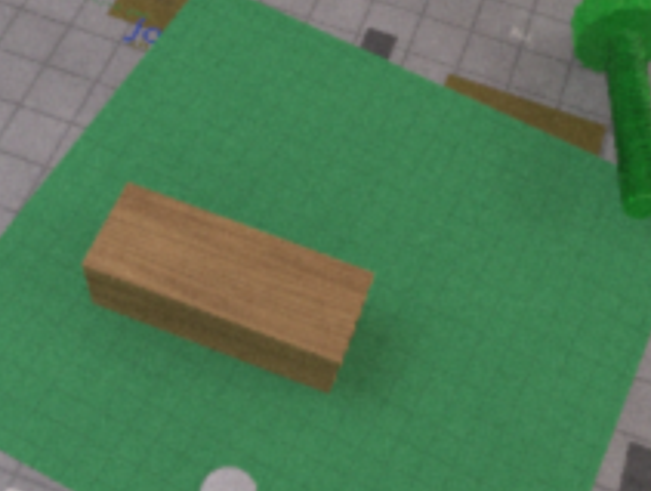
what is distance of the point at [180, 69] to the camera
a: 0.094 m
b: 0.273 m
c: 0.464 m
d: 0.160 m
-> c
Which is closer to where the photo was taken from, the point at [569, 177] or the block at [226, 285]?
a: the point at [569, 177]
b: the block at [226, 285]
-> b
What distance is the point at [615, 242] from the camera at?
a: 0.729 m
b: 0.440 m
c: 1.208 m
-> b
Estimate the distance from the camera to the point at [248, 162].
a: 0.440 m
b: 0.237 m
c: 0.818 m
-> a
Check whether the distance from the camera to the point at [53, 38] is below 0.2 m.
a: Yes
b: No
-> b
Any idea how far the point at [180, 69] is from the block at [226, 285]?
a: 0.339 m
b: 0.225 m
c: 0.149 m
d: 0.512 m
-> c
